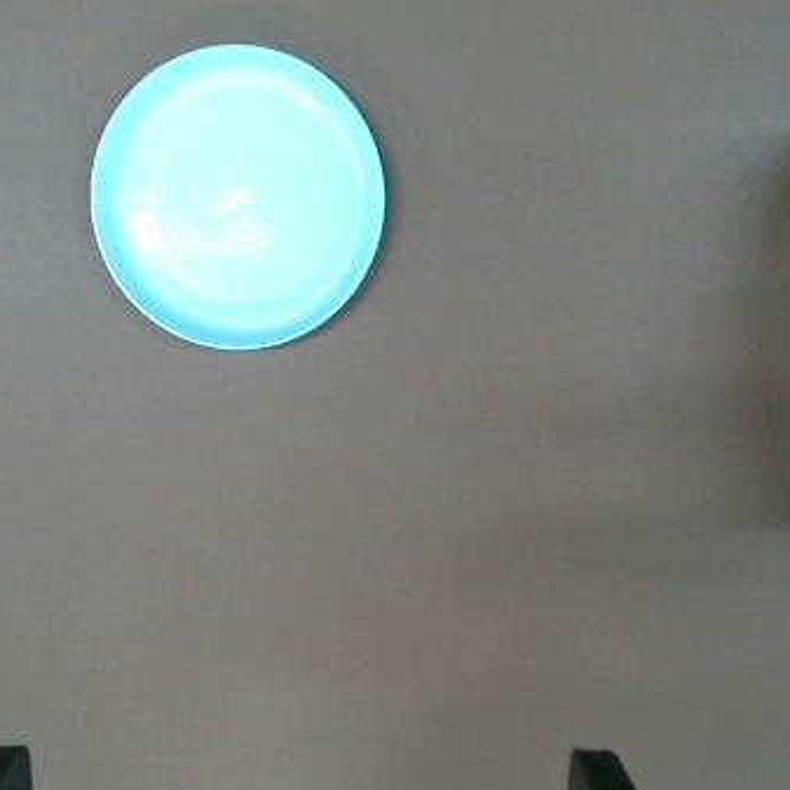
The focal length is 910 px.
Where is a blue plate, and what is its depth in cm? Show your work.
Position in the image: (237, 195)
Endpoints: (237, 45), (237, 348)
Size in pixels = 348 - 45 = 303 px
Actual size ≈ 18.5 cm
Distance = focal length · actual size / size in pixels = 910 · 18.5 / 303 = 55.6 cm
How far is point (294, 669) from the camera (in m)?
0.635
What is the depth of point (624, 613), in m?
0.619
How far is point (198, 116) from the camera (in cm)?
56.6
